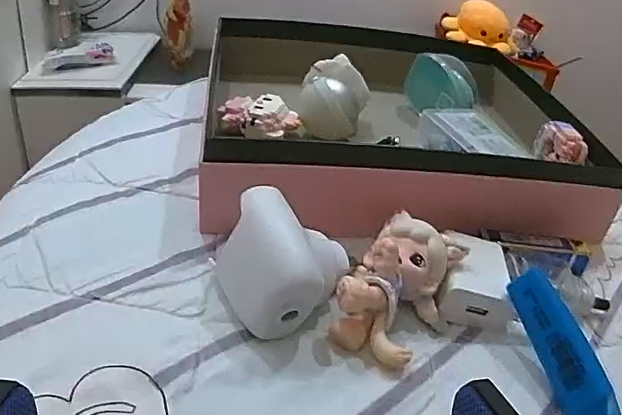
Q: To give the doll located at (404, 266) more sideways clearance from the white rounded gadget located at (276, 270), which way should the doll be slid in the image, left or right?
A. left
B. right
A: B
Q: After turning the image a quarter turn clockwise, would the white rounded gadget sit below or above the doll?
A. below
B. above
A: B
